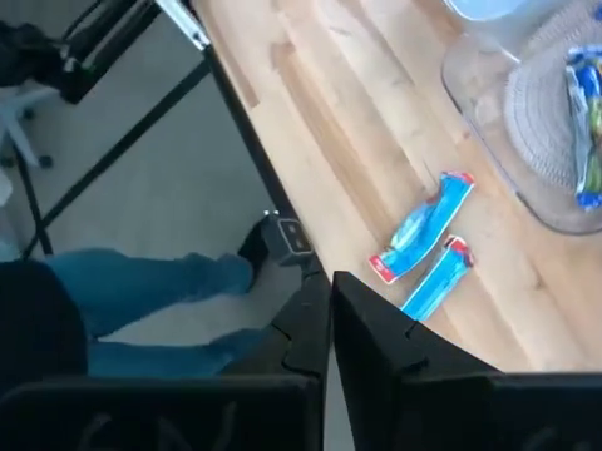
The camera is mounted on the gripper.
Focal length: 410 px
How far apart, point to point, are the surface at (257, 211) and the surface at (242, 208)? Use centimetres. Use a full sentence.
The surface at (242, 208) lies at a distance from the surface at (257, 211) of about 7.1 cm.
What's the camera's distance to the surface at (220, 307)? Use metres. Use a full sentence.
Looking through the camera, the surface at (220, 307) is about 1.495 m away.
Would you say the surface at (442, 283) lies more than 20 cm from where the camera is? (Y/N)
Y
